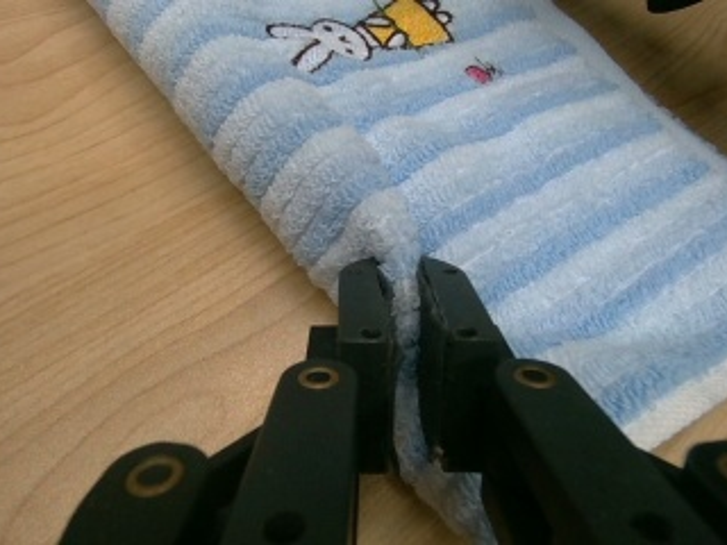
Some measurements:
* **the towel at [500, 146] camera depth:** 12.2 centimetres.
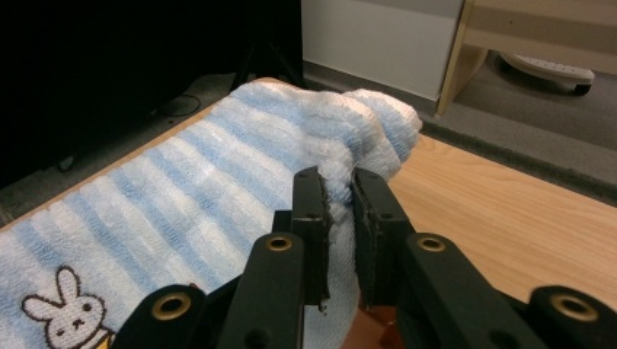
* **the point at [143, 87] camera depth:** 121.7 centimetres.
